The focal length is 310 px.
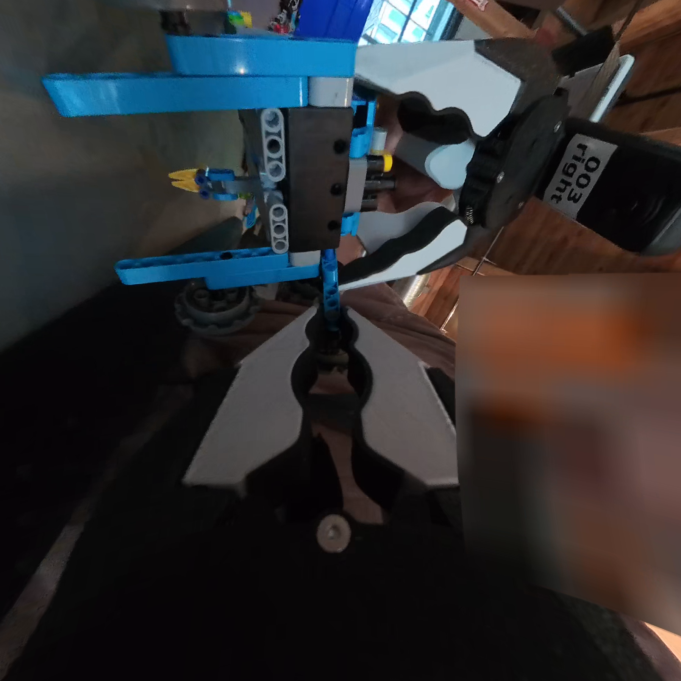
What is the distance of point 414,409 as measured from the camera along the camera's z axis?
0.081 m

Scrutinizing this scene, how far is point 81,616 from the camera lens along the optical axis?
0.151ft

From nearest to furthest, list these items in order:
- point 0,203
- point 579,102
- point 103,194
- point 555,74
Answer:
point 0,203, point 103,194, point 555,74, point 579,102

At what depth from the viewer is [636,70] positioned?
2.941 m

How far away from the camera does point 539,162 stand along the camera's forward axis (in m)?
0.184

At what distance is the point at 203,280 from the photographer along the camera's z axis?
0.507ft

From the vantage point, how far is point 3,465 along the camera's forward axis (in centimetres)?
8.3

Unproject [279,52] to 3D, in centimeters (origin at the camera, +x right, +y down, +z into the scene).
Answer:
(-1.7, -8.2, 8.6)

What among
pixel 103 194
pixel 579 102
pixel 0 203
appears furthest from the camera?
pixel 579 102

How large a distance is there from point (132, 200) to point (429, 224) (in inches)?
6.32

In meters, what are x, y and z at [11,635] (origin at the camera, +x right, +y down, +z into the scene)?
(-0.110, 0.099, 0.103)

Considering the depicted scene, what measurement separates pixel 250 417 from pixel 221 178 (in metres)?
0.114

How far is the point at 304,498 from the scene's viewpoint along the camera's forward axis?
199 millimetres

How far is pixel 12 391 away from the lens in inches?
3.52

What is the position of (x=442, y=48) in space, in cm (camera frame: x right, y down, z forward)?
(3.9, -11.1, 11.4)

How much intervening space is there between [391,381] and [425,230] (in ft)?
0.420

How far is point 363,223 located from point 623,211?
0.138 meters

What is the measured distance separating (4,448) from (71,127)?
9.7 cm

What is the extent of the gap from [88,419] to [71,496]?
0.028 metres

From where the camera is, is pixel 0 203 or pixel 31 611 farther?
pixel 31 611

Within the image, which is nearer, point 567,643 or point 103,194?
point 567,643

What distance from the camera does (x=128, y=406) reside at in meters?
0.149

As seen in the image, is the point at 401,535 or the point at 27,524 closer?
the point at 401,535
